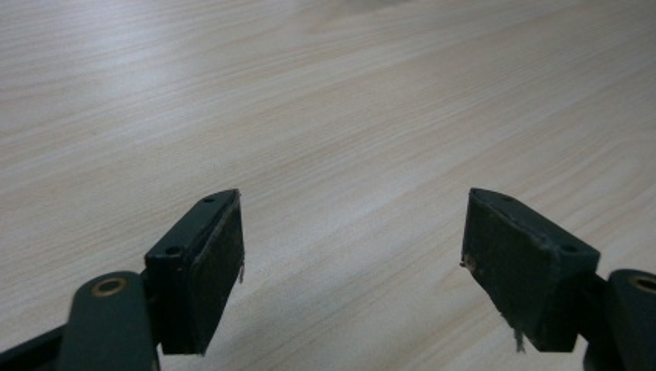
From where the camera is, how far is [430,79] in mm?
213

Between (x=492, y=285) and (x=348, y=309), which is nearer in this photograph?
(x=492, y=285)

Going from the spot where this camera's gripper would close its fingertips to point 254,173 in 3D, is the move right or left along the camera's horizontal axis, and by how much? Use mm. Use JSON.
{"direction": "left", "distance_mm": 44}

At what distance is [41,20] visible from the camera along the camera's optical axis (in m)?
0.20

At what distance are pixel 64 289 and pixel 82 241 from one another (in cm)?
1.9

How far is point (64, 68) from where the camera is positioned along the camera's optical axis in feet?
0.60

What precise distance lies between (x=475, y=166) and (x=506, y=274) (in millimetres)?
108

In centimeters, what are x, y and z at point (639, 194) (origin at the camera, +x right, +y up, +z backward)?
(16.7, -0.4, -17.8)

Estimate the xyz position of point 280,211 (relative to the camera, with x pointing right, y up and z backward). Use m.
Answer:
(-0.021, -0.011, -0.149)

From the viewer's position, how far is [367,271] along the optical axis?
13.8 centimetres

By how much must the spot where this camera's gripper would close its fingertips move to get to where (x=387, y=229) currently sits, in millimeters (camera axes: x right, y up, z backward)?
(17, -12, -36)

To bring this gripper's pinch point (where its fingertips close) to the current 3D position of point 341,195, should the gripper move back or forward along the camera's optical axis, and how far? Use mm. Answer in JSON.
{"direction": "forward", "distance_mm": 43}

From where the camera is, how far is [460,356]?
0.12 metres

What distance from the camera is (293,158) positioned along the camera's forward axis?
166 millimetres

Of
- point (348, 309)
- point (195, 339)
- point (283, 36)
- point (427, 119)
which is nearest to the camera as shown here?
point (195, 339)

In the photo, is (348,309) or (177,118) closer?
(348,309)

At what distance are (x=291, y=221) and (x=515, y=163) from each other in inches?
4.95

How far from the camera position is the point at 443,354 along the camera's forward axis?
12.3 centimetres

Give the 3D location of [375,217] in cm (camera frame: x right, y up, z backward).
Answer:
(2.1, -1.4, -15.2)

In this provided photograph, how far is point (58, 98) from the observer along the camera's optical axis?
17.0cm

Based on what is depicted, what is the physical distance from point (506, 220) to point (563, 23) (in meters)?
0.28

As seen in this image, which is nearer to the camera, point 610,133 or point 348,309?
point 348,309

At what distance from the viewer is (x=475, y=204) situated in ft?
0.30

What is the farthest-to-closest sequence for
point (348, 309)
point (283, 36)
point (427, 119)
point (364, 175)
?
point (283, 36) > point (427, 119) > point (364, 175) > point (348, 309)

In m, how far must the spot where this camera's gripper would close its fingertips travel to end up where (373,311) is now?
0.04

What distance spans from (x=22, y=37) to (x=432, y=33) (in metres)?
0.26

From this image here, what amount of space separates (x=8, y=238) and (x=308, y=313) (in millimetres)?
119
